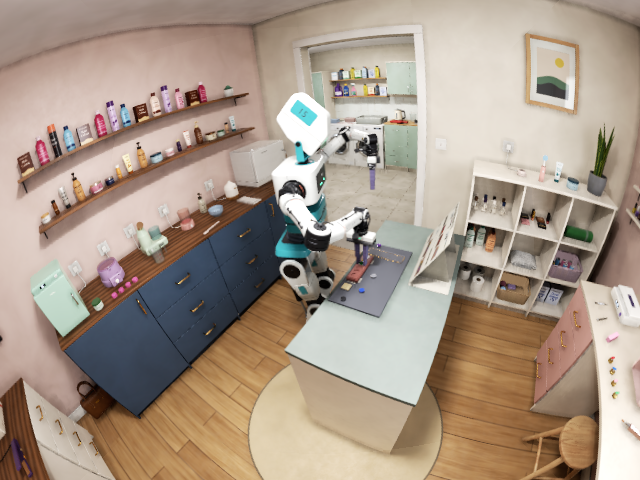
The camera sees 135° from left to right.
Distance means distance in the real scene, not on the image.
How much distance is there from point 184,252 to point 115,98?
46.45 inches

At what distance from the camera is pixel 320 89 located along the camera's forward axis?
4.877m

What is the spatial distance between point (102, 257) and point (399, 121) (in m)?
4.616

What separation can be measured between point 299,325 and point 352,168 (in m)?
3.792

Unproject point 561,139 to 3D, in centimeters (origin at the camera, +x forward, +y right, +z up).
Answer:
(127.6, 168.5, 70.1)

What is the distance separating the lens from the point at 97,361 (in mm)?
1092

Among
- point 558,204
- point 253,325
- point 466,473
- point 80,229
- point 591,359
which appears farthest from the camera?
point 253,325

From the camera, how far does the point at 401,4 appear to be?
137.5 centimetres

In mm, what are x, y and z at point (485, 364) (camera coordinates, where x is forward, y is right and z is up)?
(1526, 1161, -873)

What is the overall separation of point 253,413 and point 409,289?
124.9 centimetres

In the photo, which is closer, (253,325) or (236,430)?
(236,430)

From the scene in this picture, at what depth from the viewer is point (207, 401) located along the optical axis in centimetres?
153.8

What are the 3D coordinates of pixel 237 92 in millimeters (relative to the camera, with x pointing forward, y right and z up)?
(2168, -757, 1353)

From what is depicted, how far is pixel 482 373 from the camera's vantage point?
1.475 meters

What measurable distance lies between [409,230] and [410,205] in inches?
86.59

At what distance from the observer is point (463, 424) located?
1215mm

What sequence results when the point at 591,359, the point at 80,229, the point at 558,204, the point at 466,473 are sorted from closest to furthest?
the point at 591,359
the point at 466,473
the point at 80,229
the point at 558,204

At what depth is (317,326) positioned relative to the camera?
1.055m

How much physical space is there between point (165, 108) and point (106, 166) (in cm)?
59.5

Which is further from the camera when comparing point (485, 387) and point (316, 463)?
point (485, 387)

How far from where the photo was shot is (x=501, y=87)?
1362 millimetres

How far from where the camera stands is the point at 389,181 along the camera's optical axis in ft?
14.501

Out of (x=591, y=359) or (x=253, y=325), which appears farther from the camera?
(x=253, y=325)
